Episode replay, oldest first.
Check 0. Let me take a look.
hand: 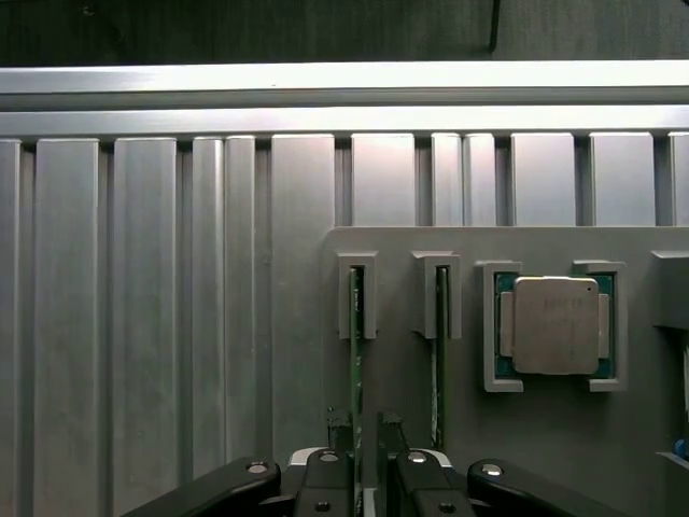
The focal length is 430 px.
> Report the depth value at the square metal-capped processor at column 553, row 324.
It's roughly 7.3 inches from the lens.
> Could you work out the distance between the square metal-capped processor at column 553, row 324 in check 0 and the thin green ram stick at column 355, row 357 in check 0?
3.5 inches or so.
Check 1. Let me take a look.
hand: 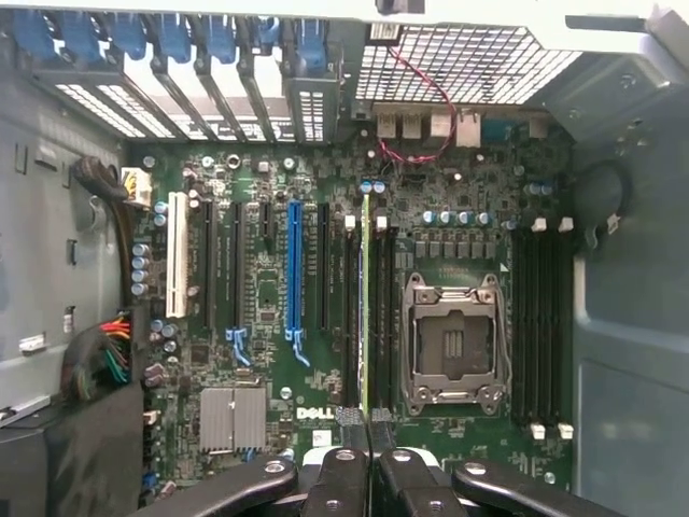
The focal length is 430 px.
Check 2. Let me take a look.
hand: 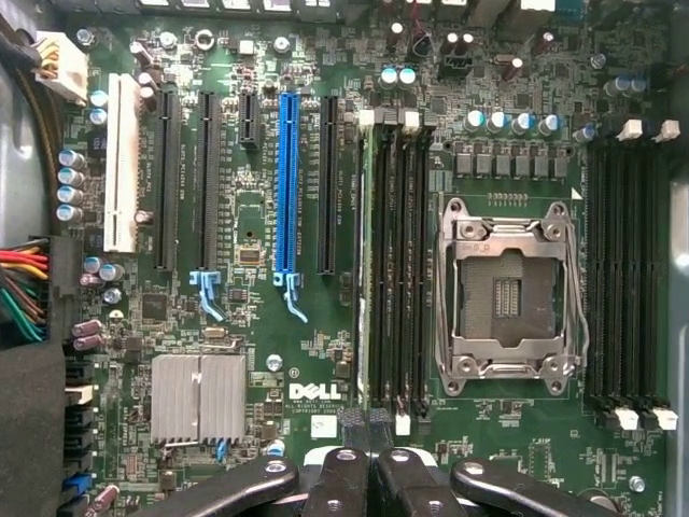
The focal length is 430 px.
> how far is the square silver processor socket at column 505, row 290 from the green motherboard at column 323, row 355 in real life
4.0 inches
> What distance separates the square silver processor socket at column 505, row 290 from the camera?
8.8 inches or so.
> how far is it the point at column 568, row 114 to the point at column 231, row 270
roughly 7.9 inches
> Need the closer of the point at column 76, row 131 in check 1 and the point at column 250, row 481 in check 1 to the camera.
Going with the point at column 250, row 481 in check 1.
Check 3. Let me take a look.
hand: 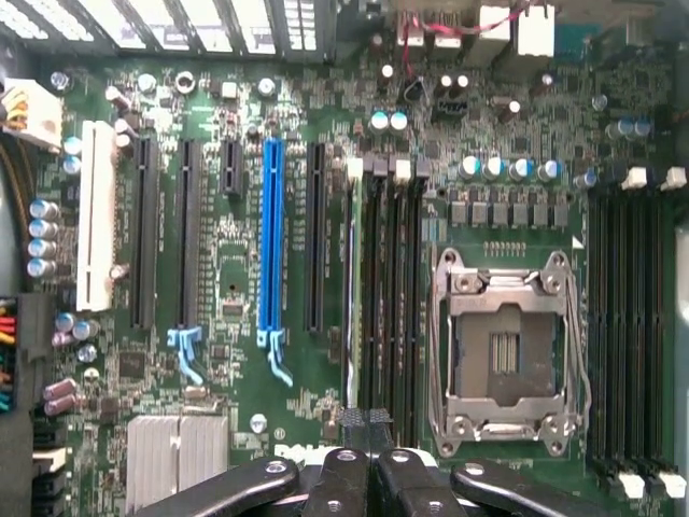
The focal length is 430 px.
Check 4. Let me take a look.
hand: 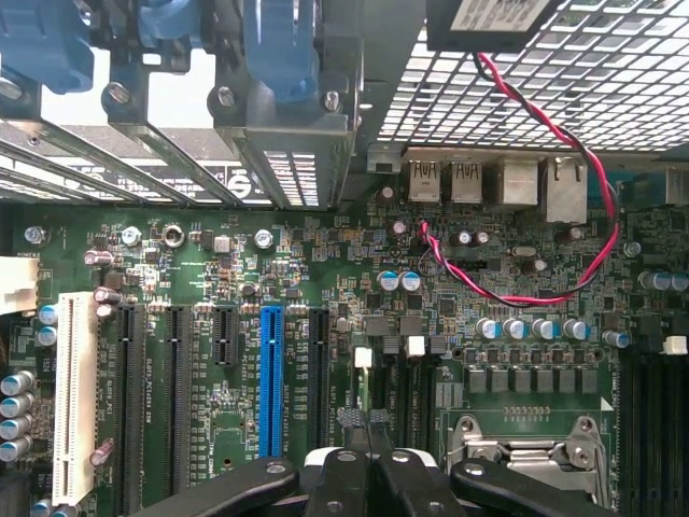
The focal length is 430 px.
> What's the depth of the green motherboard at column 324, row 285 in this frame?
Close to 7.6 inches.
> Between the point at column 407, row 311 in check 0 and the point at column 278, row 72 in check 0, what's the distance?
Close to 5.3 inches.
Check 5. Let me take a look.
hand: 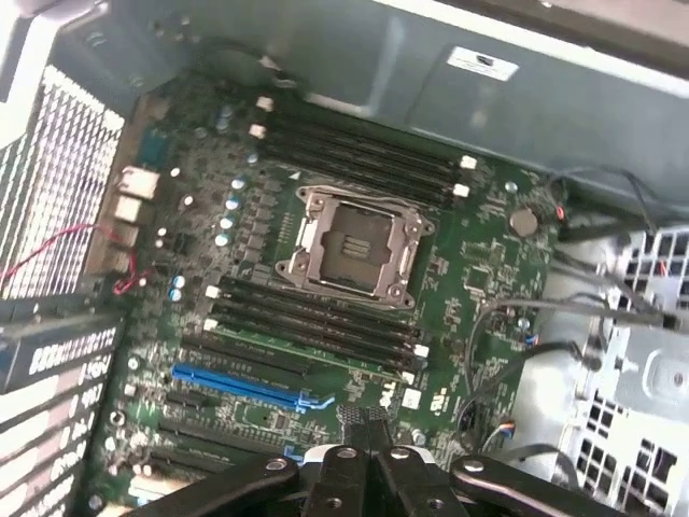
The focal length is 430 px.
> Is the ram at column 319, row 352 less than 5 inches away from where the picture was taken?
no
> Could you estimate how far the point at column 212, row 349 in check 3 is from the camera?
8.2 inches, roughly.
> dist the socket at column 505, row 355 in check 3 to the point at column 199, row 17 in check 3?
Roughly 8.3 inches in a straight line.
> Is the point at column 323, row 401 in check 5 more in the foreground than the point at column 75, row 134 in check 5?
no
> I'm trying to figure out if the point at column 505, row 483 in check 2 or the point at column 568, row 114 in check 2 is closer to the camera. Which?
The point at column 505, row 483 in check 2, by the look of it.
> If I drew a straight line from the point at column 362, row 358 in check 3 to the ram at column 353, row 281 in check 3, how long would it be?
roughly 1.5 inches
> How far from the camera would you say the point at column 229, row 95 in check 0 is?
The camera is 8.4 inches from the point at column 229, row 95 in check 0.
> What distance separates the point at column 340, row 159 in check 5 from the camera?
Maybe 12.1 inches.
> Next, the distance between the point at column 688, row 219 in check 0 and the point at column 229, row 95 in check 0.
Straight line: 9.3 inches.
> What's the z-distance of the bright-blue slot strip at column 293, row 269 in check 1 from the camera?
It's roughly 11.9 inches from the lens.
